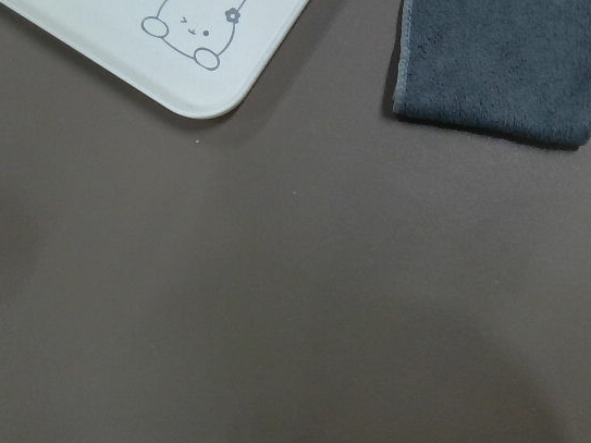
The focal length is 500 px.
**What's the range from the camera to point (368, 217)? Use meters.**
0.314

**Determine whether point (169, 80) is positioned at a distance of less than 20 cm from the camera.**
no

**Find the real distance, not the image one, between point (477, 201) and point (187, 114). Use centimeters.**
19.0

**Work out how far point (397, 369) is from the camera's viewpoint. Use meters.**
0.304

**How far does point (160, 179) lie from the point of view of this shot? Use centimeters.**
32.6

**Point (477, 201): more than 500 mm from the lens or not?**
no

